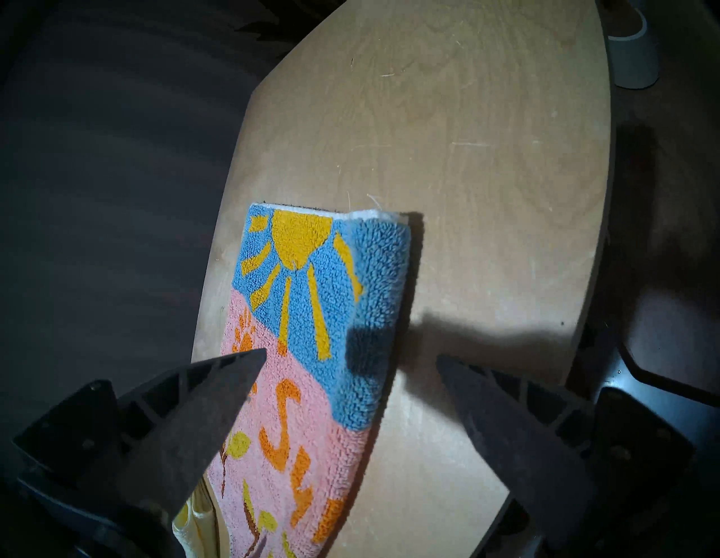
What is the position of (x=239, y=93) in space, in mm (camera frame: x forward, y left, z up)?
(911, 427, 673)

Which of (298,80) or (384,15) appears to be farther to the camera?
(298,80)

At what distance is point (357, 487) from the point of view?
14.2 centimetres

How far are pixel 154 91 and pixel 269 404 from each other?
108.3 cm

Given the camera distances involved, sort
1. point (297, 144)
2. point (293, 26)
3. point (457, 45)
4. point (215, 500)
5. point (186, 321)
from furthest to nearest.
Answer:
1. point (186, 321)
2. point (293, 26)
3. point (215, 500)
4. point (297, 144)
5. point (457, 45)

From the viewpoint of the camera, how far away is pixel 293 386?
190mm

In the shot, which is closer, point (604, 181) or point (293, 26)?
point (604, 181)

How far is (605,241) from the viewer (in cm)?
7.9

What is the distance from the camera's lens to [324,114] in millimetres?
243

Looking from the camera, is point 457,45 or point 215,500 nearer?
point 457,45

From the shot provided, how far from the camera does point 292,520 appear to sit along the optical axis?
149 mm

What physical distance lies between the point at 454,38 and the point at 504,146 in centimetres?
8.7

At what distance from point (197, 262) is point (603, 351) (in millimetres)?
1133

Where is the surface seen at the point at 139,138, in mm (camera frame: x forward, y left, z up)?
(770, 709, 455)

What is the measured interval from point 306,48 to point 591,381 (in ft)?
1.455

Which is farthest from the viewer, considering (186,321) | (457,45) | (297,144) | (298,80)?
(186,321)

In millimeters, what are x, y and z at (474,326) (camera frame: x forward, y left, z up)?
(109, -48, -20)

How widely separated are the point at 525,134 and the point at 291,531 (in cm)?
24.7

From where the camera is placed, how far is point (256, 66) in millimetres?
916

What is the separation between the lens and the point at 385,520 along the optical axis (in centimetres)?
12.3

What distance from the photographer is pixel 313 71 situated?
28.7cm

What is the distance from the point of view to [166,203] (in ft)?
2.866

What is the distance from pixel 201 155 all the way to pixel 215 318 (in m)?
0.756
